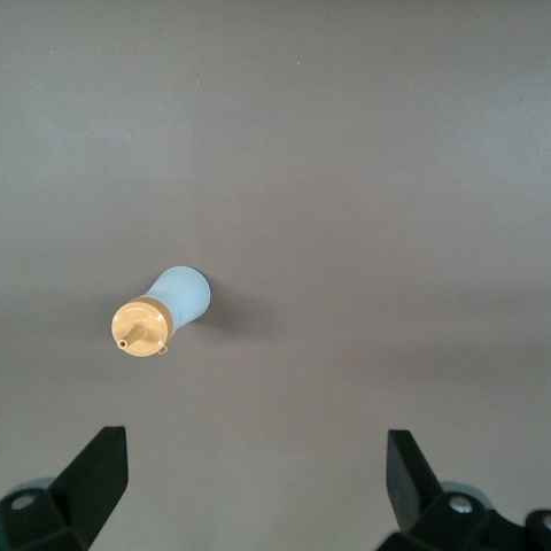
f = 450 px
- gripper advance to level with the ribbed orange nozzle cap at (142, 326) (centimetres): 24.4
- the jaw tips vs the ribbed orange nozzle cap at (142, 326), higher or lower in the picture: lower
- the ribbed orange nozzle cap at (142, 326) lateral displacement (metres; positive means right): -0.121
